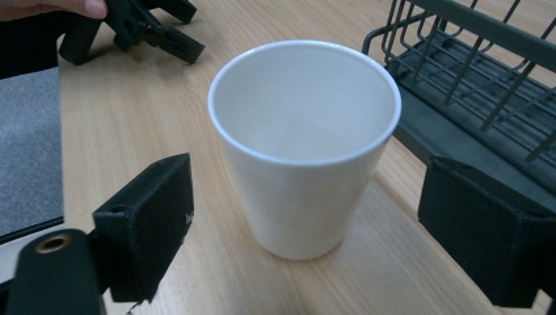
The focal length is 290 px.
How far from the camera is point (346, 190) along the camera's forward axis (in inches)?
4.24

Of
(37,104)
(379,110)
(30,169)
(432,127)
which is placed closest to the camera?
(379,110)

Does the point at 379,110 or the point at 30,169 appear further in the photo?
the point at 30,169

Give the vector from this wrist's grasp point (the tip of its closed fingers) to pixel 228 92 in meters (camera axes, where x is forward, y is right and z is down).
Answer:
(0.011, -0.030, -0.035)

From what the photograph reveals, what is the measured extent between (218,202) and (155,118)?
4.32 inches

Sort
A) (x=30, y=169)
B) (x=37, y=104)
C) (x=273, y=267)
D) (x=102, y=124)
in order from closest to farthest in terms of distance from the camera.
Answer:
(x=273, y=267), (x=102, y=124), (x=30, y=169), (x=37, y=104)

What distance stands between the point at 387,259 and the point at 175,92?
9.08 inches

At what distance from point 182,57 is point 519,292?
0.298 metres

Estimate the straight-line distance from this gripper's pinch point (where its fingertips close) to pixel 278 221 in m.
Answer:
0.028

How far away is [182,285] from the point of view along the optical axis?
16.3cm

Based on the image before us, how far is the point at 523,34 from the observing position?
0.130m

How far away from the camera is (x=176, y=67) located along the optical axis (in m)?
0.301

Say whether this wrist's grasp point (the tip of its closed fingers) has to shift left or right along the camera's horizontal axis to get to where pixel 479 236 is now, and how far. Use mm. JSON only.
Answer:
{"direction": "right", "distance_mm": 41}

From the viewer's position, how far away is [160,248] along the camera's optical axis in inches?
2.85

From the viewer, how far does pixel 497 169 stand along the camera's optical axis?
0.600ft

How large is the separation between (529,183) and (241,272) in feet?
0.602

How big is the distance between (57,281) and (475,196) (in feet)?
0.298

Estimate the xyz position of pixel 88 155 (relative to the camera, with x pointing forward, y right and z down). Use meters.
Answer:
(0.229, -0.153, -0.001)

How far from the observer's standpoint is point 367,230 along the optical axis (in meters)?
0.180

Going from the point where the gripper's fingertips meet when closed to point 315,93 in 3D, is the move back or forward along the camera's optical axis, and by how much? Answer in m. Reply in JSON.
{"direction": "forward", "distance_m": 0.034}

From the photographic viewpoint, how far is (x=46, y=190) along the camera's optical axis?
3.087 feet

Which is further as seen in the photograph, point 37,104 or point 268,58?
point 37,104

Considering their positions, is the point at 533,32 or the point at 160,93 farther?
the point at 533,32

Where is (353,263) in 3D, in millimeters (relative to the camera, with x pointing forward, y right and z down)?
(168, 45, 62)

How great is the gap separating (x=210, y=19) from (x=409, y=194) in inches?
12.54

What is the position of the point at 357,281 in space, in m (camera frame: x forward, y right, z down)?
(0.161, 0.045, 0.071)

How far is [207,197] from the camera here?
0.199 meters
